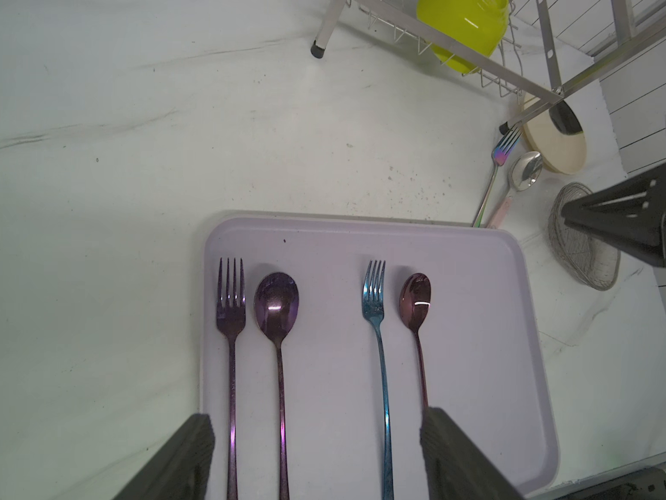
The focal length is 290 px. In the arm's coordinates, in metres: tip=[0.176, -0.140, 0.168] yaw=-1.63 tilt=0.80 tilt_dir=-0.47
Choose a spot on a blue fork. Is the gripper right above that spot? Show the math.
Blue fork: pixel (375, 273)
Spot straight below the gripper: (225, 369)
Error right in the image ≈ 0.147 m
Error up in the image ≈ 0.083 m
Image right, in the arm's axes = (cos(yaw), sin(yaw)) = (cos(-1.63), sin(-1.63)) = (-0.059, -0.998)
Image up, in the arm's axes = (-sin(yaw), cos(yaw)) = (0.998, -0.059)
Move = error right · image right + error up · image up = 0.147 · (-0.059, -0.998) + 0.083 · (0.998, -0.059) = (0.074, -0.152) m
New position = tip + move = (0.176, -0.140) + (0.074, -0.152) = (0.250, -0.292) m
Distance to move = √(0.074² + (-0.152)²) = 0.169 m
Lined up (within 0.02 m)? 0.169 ≥ 0.02, so no
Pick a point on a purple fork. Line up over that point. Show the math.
Purple fork: pixel (232, 302)
Spot straight below the gripper: (225, 369)
Error right in the image ≈ 0.002 m
Error up in the image ≈ 0.050 m
Image right, in the arm's axes = (cos(yaw), sin(yaw)) = (cos(-1.63), sin(-1.63)) = (-0.059, -0.998)
Image up, in the arm's axes = (-sin(yaw), cos(yaw)) = (0.998, -0.059)
Move = error right · image right + error up · image up = 0.002 · (-0.059, -0.998) + 0.050 · (0.998, -0.059) = (0.050, -0.005) m
New position = tip + move = (0.176, -0.140) + (0.050, -0.005) = (0.226, -0.145) m
Distance to move = √(0.050² + (-0.005)²) = 0.050 m
Lined up before moving (within 0.02 m)? 0.050 ≥ 0.02, so no
